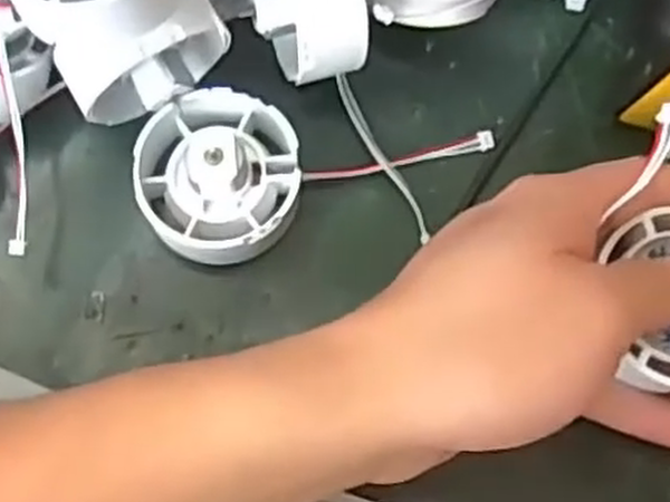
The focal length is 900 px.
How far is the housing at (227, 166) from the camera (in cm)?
30.0
